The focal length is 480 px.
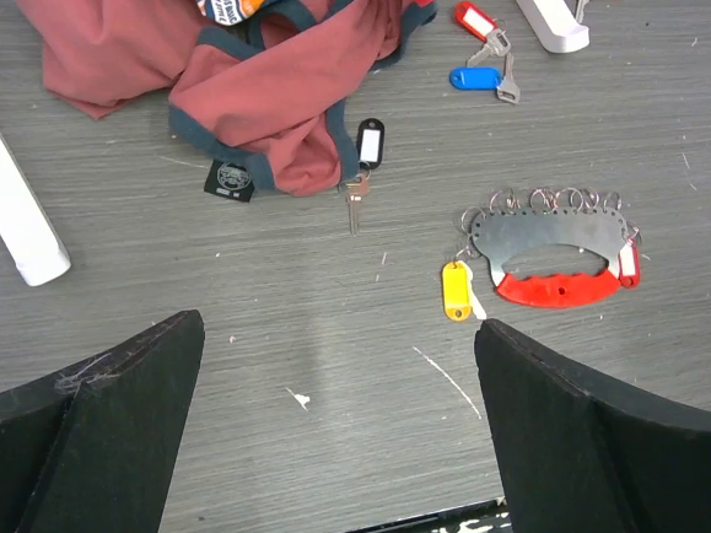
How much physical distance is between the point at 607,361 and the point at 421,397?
0.557 ft

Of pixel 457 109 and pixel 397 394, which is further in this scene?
pixel 457 109

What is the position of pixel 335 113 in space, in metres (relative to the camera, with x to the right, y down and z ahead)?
(-0.016, -0.124, 0.391)

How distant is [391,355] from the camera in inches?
14.93

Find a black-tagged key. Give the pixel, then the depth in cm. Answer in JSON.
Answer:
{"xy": [370, 145], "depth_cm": 40.3}

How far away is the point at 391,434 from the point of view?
368 millimetres

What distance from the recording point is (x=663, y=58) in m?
0.490

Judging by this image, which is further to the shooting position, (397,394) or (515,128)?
(515,128)

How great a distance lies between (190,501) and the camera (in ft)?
1.091

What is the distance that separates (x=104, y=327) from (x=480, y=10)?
16.92 inches

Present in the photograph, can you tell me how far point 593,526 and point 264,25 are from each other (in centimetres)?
40.5

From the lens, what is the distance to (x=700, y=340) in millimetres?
437

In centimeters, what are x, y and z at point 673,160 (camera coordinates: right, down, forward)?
(30.8, -10.3, 46.9)

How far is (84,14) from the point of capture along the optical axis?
11.88 inches

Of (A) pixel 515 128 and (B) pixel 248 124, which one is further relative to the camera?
(A) pixel 515 128

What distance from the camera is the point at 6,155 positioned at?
0.331 metres

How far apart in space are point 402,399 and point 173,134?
0.275m

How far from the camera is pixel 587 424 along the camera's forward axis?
8.3cm
